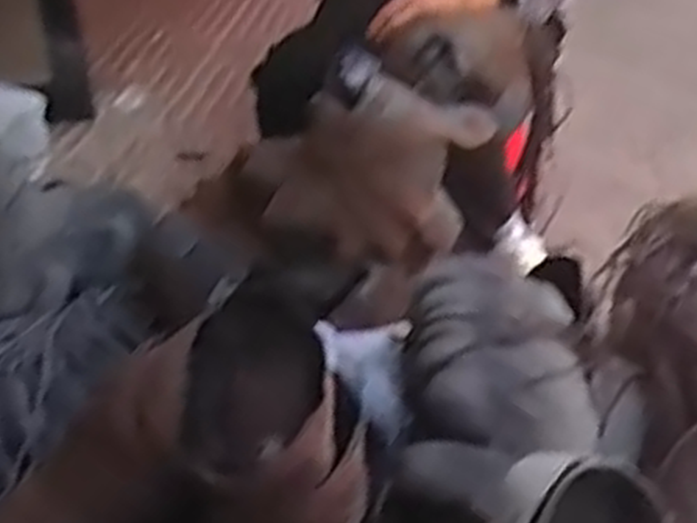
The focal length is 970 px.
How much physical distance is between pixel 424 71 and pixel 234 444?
48.6 centimetres

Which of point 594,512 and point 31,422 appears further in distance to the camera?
point 31,422

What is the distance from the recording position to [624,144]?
1754 mm

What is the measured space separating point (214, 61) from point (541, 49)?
0.877 meters

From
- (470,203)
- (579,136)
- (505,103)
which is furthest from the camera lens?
(579,136)

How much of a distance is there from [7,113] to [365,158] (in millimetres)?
671

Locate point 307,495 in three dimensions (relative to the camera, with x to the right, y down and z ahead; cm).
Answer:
(-3.6, 20.5, 84.0)

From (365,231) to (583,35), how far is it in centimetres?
106.1

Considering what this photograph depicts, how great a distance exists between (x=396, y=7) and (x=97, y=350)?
0.555 meters

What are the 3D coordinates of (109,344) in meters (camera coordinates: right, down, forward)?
(-0.287, 0.099, 1.143)

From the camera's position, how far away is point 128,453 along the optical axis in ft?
2.996

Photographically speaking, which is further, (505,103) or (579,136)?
(579,136)

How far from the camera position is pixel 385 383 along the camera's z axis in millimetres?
1029

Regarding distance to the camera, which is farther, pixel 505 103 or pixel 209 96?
pixel 209 96

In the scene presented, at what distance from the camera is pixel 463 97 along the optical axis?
1097 mm

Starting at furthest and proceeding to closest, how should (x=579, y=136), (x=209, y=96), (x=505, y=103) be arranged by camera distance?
1. (x=209, y=96)
2. (x=579, y=136)
3. (x=505, y=103)

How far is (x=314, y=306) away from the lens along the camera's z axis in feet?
3.608

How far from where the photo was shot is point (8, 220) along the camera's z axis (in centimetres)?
119.9

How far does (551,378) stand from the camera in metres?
0.944

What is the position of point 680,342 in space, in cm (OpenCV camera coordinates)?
(34.4, 8.5, 103.2)

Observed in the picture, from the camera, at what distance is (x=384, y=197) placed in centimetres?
104.7

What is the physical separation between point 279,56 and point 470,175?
306 millimetres

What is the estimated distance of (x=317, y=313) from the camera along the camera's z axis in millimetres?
1100
